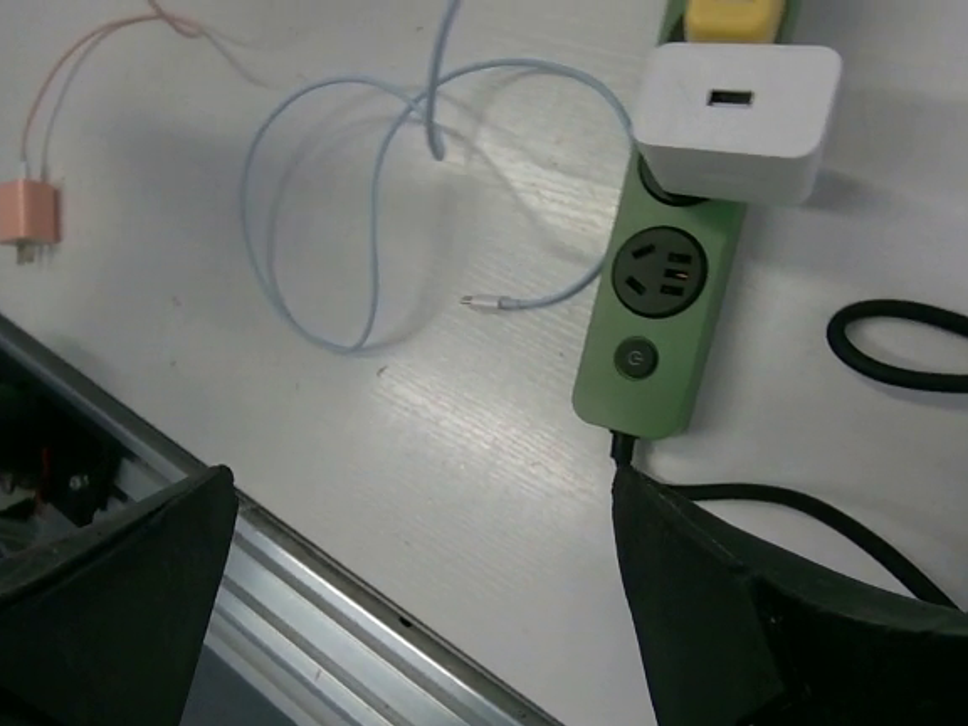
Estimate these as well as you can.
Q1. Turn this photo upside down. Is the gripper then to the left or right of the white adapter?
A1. right

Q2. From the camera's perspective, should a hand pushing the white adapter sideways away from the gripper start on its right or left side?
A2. left

